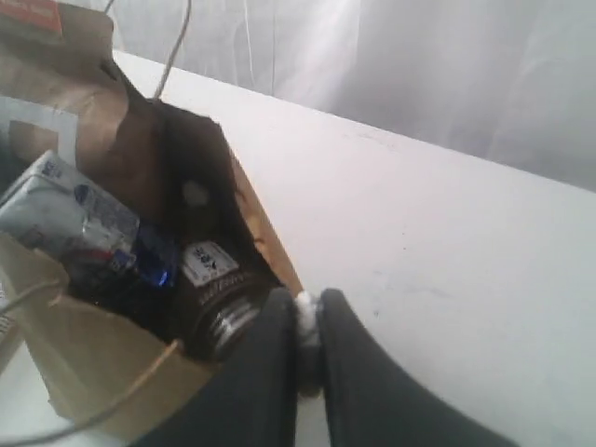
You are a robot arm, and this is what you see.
Query: Tell me how far into the scene the surface at column 112, row 200 sits, measured from the camera.
Result: 11.1 inches.
Query: Tell me how far into the scene the surface at column 24, row 89 sits, measured from the camera.
Result: 11.4 inches.
Query: Tell me how far into the scene the surface at column 358, row 246 sits, measured from the camera.
Result: 22.3 inches.
Query: Tell me how far into the scene the surface at column 221, row 174 sits, measured from the camera.
Result: 12.5 inches.
Query: Tell me how far into the scene the surface at column 250, row 220 sits, measured from the camera.
Result: 10.4 inches.
Query: Tell me how far into the scene the surface at column 251, row 311 sits, measured from the camera.
Result: 9.9 inches.
Query: Between the surface at column 358, row 246 and the surface at column 24, row 89, what's the distance?
Result: 15.4 inches.
Query: Estimate how far from the lens the surface at column 372, row 175 is.
Result: 25.6 inches.
